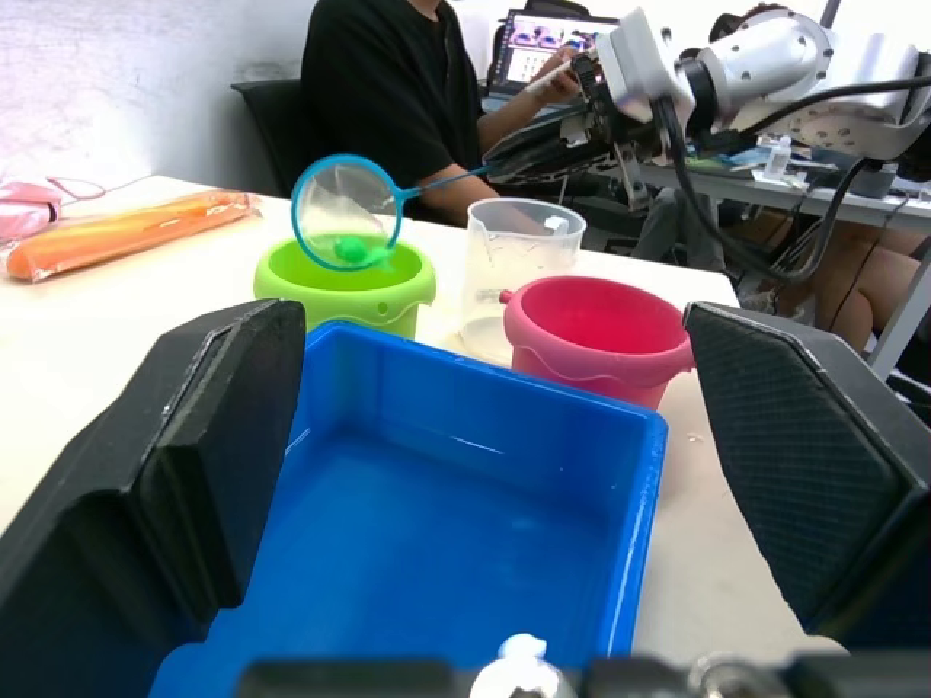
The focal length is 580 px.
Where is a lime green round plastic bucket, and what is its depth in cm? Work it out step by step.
Pixel: (376, 297)
Endpoints: (255, 279), (435, 293)
Span in the image = √((435 − 255)² + (293 − 279)²) = 181 px
Physical span ≈ 10.9 cm
Depth = focal length × physical span ÷ span in the image = 580 × 10.9 ÷ 181 = 34.9 cm
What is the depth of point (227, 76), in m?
0.94
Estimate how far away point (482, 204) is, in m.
0.43
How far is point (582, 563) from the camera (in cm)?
28.5
